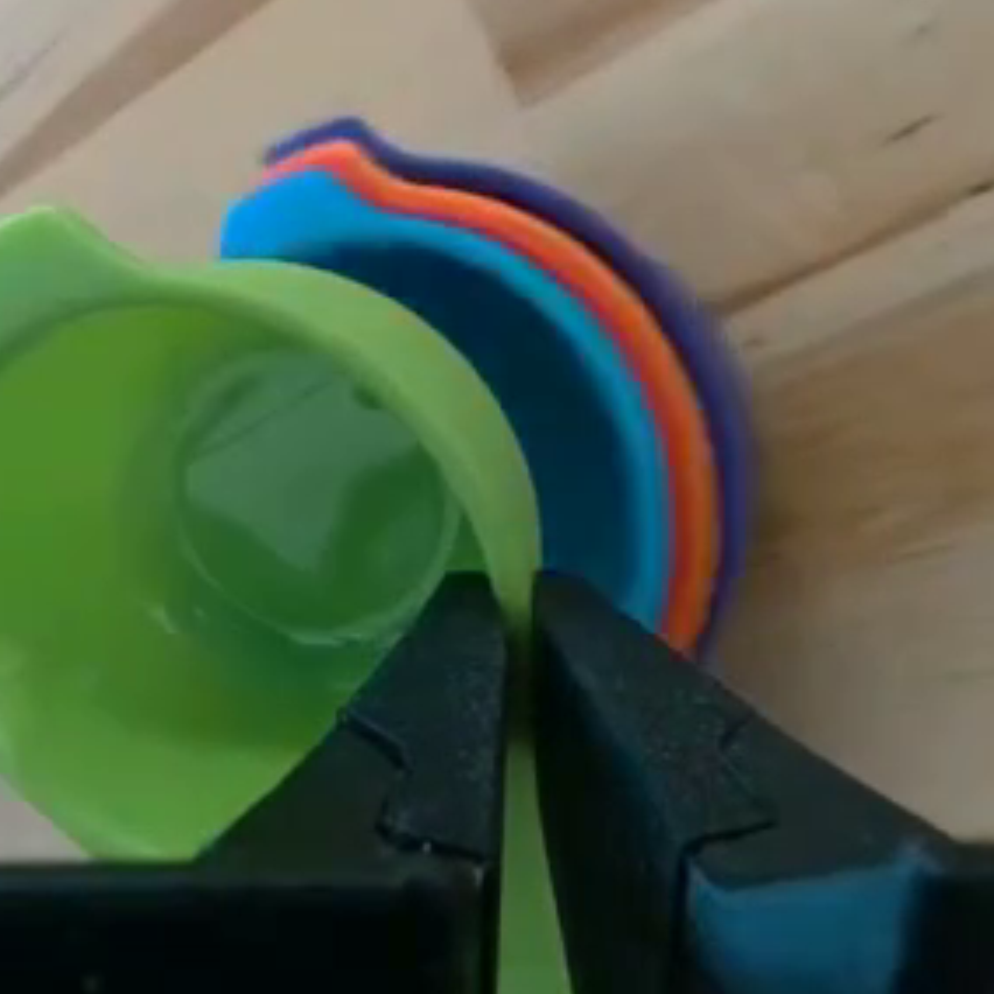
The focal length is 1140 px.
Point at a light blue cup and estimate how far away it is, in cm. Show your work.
Position in the image: (533, 337)
Edges: (296, 177), (670, 535)
Size in pixels = sqrt((670 - 296)**2 + (535 - 177)**2) = 518 px
Real size ~ 6.3 cm
Depth = focal length * real size / size in pixels = 1140 * 6.3 / 518 = 13.9 cm
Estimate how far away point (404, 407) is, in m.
0.10
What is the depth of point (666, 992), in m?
0.06
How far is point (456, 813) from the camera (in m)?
0.06
